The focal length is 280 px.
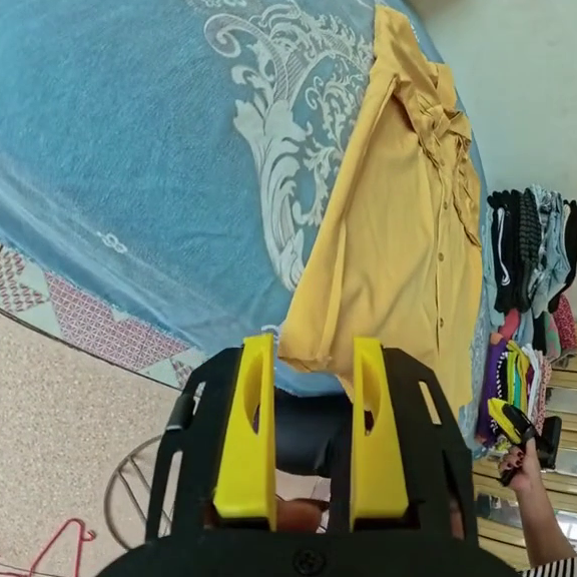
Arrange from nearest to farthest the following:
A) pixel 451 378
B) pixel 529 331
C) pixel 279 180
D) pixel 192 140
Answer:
pixel 192 140, pixel 279 180, pixel 451 378, pixel 529 331

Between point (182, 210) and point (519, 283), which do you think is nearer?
point (182, 210)

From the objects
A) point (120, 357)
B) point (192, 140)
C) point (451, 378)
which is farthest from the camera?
point (120, 357)

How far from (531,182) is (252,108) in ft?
5.39

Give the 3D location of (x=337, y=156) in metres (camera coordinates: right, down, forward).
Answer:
(0.055, -0.161, 0.324)

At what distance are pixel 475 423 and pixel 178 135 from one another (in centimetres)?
143.0

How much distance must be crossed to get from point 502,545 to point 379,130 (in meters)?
2.73

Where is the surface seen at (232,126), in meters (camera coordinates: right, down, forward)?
(-0.047, -0.137, 0.219)

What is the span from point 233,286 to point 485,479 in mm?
2587

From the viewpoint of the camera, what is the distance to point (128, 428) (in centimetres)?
73.2

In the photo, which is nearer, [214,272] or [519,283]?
[214,272]

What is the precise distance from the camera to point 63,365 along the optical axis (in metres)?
0.63

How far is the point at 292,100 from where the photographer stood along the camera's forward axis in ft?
0.90

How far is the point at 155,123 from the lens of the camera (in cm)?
17.4

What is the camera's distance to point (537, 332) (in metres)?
1.39

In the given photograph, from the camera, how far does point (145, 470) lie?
740 mm

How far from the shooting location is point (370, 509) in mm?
51

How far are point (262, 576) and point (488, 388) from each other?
1511 millimetres

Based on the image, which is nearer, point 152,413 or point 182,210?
point 182,210

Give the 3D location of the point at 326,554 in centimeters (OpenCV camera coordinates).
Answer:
(0.7, 5.1, 3.8)

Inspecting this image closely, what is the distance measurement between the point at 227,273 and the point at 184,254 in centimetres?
4.0

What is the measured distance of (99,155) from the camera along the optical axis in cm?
15.7

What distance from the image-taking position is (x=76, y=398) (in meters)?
0.64
